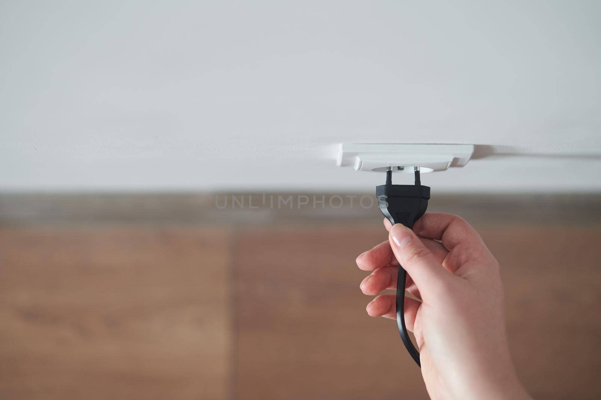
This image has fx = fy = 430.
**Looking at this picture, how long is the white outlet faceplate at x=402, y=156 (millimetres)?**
85 mm

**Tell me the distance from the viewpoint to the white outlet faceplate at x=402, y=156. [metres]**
0.270 m

